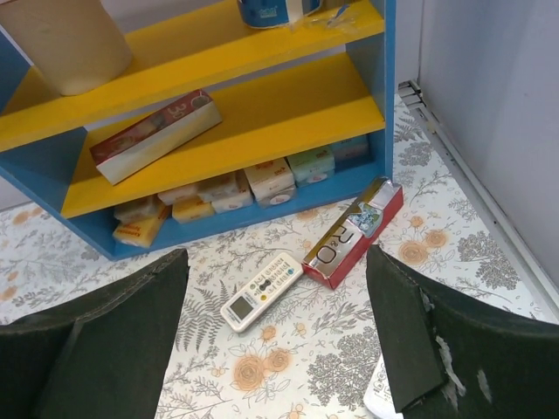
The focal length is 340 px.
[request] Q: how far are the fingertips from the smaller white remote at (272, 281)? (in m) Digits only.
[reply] 0.351
